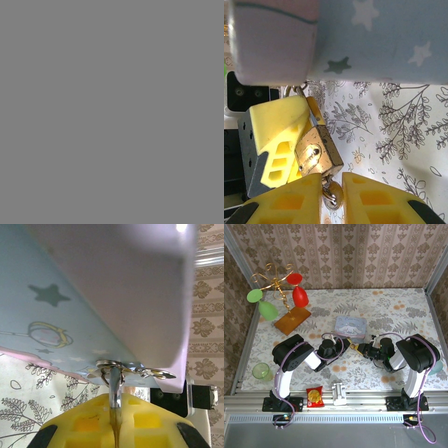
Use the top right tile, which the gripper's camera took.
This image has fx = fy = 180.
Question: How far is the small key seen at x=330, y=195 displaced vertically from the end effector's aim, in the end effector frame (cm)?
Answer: Down 1.0cm

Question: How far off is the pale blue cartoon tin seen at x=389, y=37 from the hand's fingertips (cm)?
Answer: Approximately 7.5cm

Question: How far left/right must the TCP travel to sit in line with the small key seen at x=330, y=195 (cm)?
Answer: Left 0.1cm

